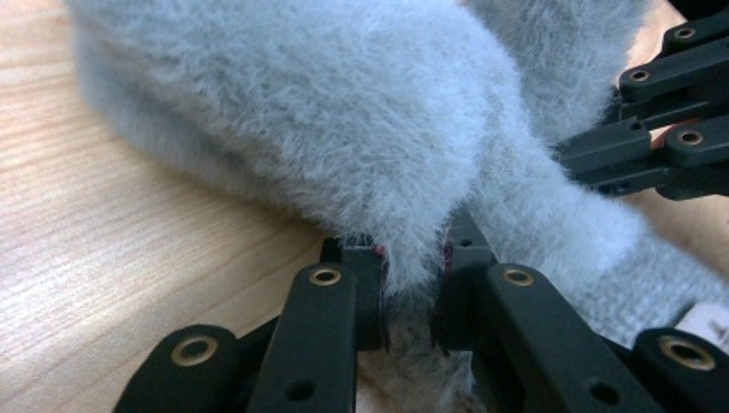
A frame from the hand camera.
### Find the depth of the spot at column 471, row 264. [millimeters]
about 79 millimeters

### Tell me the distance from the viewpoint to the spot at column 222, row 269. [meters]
about 0.11 meters

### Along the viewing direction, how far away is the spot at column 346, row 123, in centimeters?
about 8 centimeters

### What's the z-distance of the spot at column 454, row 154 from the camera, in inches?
about 3 inches

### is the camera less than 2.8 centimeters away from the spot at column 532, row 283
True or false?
false

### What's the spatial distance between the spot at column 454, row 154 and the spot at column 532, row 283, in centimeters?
about 3 centimeters

